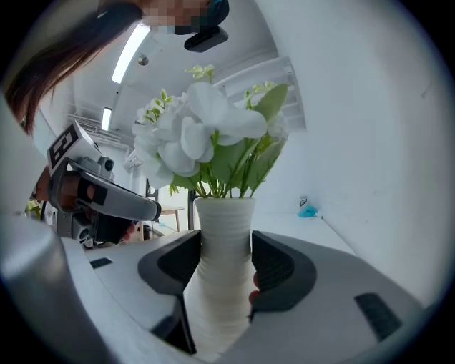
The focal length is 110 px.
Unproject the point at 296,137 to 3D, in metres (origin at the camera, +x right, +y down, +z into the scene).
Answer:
(0.624, -0.397, 0.831)

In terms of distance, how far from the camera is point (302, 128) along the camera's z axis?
796 millimetres

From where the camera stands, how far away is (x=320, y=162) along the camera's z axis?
595 millimetres

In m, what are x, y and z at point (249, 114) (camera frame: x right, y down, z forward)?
(0.016, -0.048, 0.068)

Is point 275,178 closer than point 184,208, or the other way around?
point 275,178

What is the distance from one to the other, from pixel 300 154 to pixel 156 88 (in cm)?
263.6

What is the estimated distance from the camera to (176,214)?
4.709ft

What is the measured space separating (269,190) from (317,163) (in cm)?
46.4

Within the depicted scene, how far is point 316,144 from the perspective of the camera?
0.614 metres

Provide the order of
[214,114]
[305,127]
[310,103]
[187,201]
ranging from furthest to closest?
[187,201], [305,127], [310,103], [214,114]

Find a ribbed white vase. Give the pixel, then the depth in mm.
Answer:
[223,263], 84 mm

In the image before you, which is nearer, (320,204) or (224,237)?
(224,237)

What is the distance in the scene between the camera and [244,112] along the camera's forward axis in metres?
0.068

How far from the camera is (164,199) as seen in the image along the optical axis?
2229 millimetres

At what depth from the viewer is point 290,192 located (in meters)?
0.860

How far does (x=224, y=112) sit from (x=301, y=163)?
988 mm

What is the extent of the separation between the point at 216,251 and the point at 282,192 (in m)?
0.950

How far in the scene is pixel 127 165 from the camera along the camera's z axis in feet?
9.026
